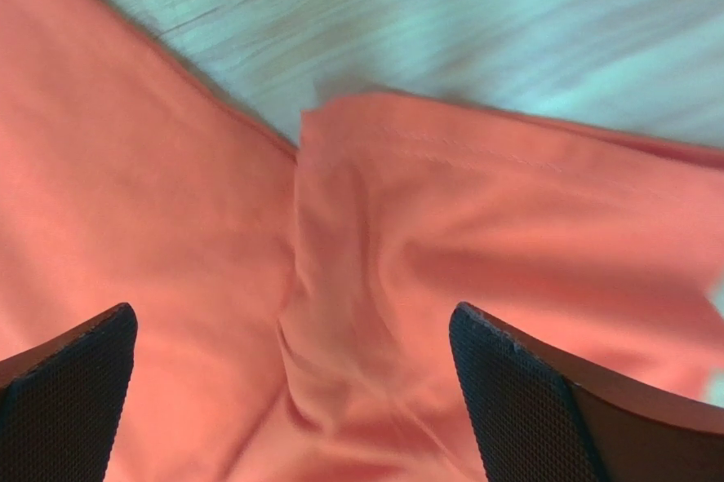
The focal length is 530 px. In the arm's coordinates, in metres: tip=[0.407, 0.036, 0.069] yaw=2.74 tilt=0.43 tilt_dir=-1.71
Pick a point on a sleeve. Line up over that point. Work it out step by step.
Sleeve: at (518, 235)
Spot straight below the gripper: (313, 234)
Offset right in the image ≈ 0.071 m
Offset up in the image ≈ 0.003 m
Image right, in the arm's axes = (cos(yaw), sin(yaw)) = (cos(2.74), sin(2.74)) = (-0.920, 0.391)
Image up, in the arm's axes = (-sin(yaw), cos(yaw)) = (-0.391, -0.920)
Move = offset right × image right + offset up × image up = 0.071 × (-0.920, 0.391) + 0.003 × (-0.391, -0.920) = (-0.066, 0.025) m
Target = tip + move = (0.407, 0.036) + (-0.066, 0.025) = (0.341, 0.061) m
Length of the move = √((-0.066)² + 0.025²) = 0.071 m
Lined up already (within 0.02 m)? 0.071 ≥ 0.02, so no
